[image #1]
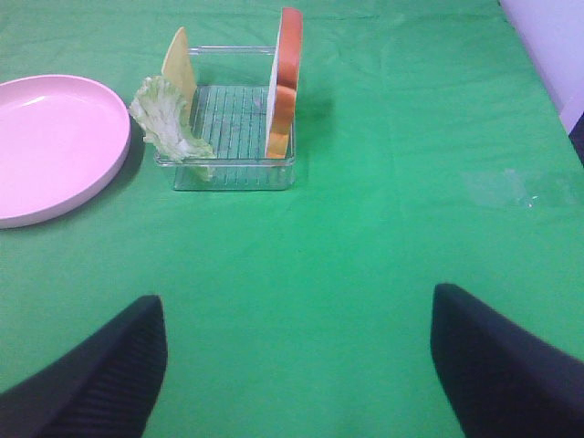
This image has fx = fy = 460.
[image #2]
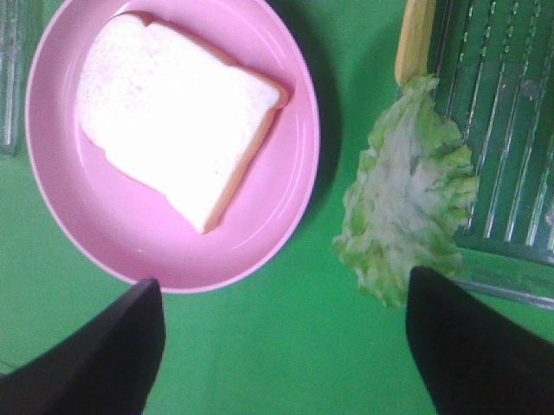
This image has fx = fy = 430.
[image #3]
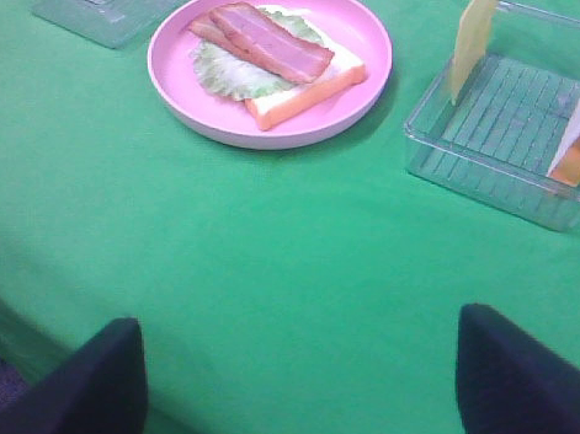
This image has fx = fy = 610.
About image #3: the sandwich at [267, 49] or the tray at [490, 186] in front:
the tray
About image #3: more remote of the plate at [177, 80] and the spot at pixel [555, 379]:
the plate at [177, 80]
